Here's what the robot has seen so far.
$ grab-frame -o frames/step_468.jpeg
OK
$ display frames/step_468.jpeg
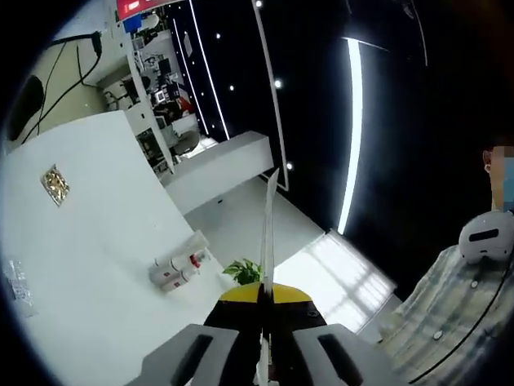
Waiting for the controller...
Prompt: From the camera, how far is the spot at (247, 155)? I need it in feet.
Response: 10.2 feet

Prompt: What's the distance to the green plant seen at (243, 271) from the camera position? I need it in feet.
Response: 3.9 feet

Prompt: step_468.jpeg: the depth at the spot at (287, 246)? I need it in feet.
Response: 9.5 feet

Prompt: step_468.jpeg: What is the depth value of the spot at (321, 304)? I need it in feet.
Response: 6.7 feet

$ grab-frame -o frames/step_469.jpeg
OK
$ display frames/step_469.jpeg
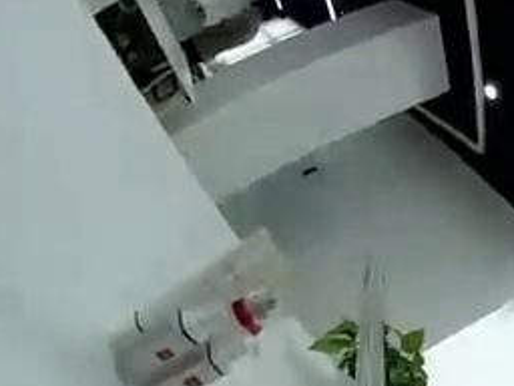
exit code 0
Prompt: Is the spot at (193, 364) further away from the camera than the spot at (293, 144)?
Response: no

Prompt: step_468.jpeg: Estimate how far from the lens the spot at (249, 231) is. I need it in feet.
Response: 10.6 feet

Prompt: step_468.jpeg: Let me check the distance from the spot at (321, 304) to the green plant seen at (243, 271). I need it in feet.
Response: 5.6 feet

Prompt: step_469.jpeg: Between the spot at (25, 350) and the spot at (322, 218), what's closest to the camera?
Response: the spot at (25, 350)

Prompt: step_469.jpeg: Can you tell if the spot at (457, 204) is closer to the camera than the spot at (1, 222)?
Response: no

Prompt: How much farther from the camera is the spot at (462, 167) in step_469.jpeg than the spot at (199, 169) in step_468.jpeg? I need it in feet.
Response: 2.1 feet

